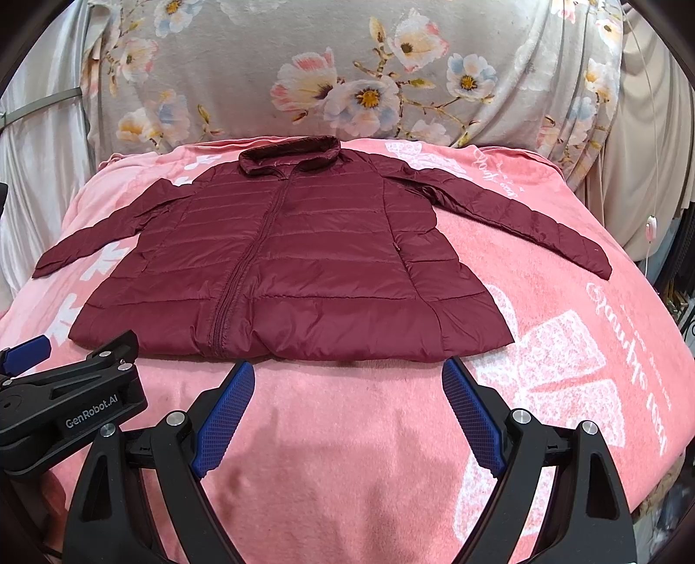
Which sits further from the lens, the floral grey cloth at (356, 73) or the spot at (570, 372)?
floral grey cloth at (356, 73)

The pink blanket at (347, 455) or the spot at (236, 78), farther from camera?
spot at (236, 78)

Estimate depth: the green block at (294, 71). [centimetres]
Not in view

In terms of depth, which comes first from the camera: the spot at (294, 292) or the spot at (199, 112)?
spot at (294, 292)

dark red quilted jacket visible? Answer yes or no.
Yes

